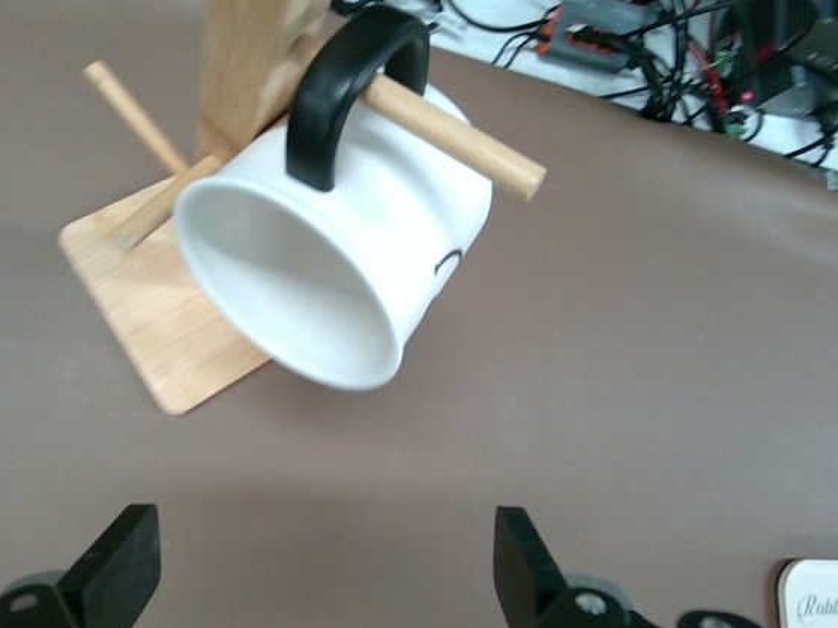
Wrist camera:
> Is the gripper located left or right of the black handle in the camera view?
left
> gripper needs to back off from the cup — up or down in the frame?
down
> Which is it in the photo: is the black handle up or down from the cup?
up
